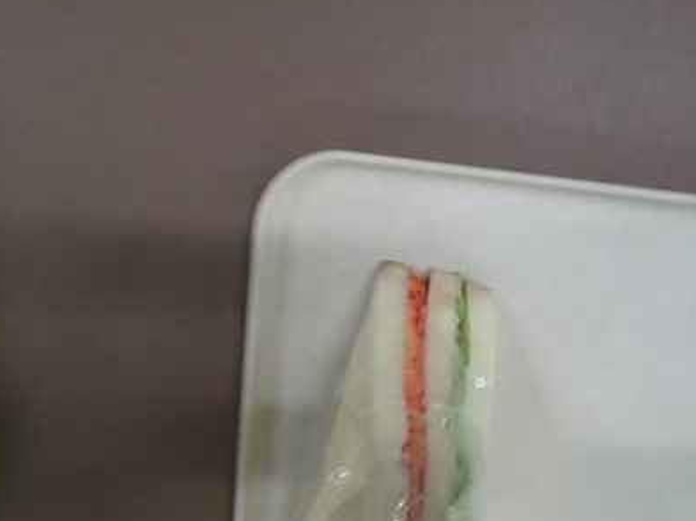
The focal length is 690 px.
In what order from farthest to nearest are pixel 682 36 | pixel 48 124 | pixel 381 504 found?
pixel 48 124 > pixel 682 36 > pixel 381 504

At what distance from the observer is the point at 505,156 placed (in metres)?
0.284

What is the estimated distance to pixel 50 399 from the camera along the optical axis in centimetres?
31.6

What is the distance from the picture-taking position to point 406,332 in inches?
10.80

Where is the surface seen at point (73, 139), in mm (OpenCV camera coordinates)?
(-115, -50, 299)

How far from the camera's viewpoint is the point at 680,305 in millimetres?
284

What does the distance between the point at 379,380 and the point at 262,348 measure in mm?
62

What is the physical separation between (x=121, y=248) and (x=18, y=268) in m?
0.048

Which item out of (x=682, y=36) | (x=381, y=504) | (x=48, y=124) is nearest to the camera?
(x=381, y=504)

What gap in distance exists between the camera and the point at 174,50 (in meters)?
0.290

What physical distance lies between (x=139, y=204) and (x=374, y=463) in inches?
5.86

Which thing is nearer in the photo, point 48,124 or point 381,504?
point 381,504

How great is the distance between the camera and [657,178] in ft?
0.917

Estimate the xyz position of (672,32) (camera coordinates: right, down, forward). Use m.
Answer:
(0.127, -0.089, 0.272)

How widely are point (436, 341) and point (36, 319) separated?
0.179 m

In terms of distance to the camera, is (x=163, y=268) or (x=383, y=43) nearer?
(x=383, y=43)

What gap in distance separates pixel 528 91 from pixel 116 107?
169 millimetres

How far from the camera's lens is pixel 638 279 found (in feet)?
0.932

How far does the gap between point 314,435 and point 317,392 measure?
2.0cm

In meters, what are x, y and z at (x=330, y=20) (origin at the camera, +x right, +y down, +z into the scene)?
(-0.007, -0.094, 0.283)

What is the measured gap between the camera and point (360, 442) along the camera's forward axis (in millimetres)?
273

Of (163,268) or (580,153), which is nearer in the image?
(580,153)

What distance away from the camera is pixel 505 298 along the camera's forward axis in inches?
11.43
